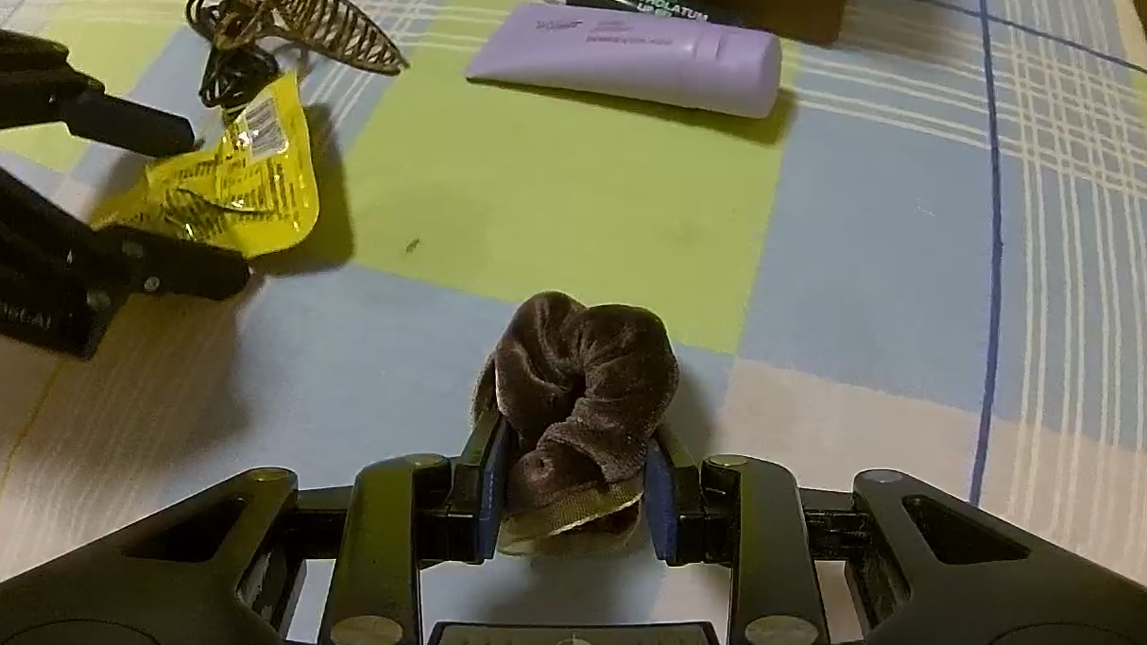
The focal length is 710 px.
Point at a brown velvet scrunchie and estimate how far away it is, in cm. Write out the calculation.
Pixel: (582, 384)
Edges: (527, 552), (601, 305)
Size in pixels = √((601 - 527)² + (552 - 305)²) = 258 px
Real size ≈ 5.2 cm
Depth = focal length · real size / size in pixels = 710 · 5.2 / 258 = 14.3 cm
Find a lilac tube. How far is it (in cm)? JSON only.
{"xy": [671, 60], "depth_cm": 21.8}
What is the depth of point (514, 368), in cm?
14.0
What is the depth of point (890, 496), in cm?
8.2
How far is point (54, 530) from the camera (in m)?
0.181
